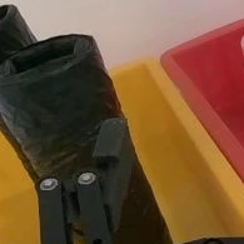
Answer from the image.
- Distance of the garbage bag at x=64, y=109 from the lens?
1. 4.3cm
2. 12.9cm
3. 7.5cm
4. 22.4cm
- 4. 22.4cm
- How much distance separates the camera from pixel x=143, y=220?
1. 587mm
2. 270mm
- 2. 270mm
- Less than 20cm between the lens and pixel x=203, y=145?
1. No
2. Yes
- 1. No
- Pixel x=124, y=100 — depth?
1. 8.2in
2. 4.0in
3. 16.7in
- 3. 16.7in
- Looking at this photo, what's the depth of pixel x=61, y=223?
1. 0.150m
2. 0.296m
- 1. 0.150m
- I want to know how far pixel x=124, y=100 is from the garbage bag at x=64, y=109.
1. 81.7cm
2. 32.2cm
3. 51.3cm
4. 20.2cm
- 4. 20.2cm
